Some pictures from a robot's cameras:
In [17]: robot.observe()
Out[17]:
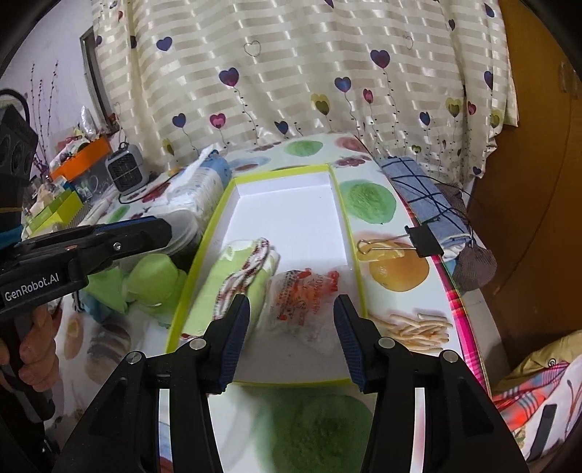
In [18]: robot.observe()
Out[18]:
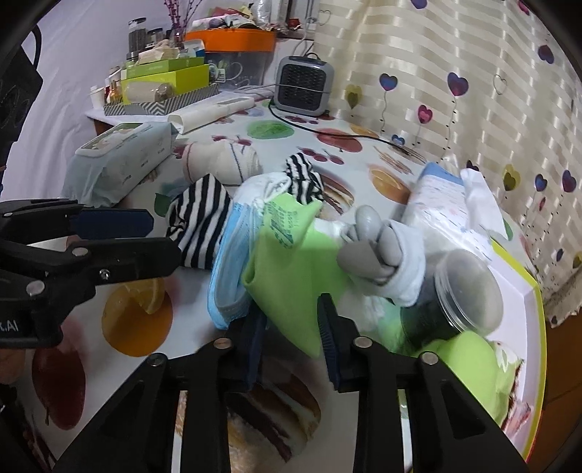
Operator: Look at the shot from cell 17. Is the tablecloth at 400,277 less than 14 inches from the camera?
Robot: yes
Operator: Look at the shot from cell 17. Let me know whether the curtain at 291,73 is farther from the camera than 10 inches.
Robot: yes
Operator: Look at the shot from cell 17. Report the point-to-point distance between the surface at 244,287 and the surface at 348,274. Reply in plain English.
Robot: I'd say 3.3 inches.
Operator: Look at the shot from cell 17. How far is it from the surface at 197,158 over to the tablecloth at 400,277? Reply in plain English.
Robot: Somewhere around 26.4 inches.
